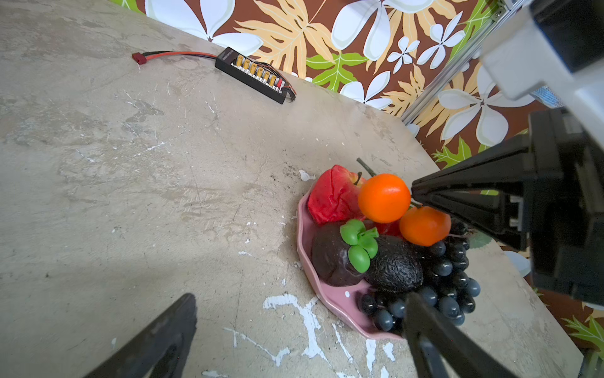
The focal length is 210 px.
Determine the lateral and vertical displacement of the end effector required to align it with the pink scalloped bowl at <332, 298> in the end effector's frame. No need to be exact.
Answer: Right 3 cm, down 11 cm.
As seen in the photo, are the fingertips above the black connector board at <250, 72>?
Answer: No.
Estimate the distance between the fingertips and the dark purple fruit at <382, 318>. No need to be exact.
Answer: 16 cm.
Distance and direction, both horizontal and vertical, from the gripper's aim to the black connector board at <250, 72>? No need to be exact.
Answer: Left 10 cm, up 9 cm.
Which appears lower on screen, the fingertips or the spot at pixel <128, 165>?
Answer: The fingertips.
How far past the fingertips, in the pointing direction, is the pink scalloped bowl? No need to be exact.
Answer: 9 cm.
